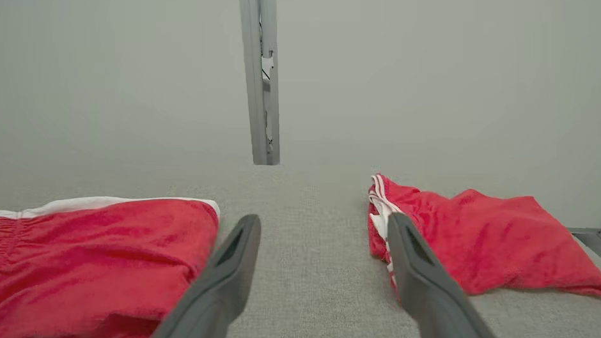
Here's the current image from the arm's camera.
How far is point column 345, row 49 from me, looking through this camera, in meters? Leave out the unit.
0.706
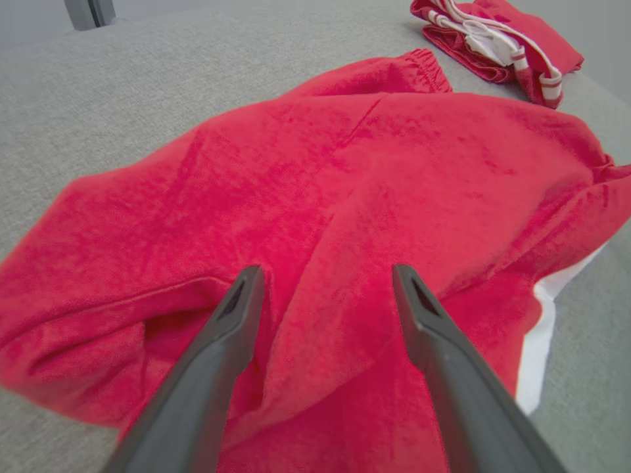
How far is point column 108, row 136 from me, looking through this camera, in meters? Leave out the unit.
0.184
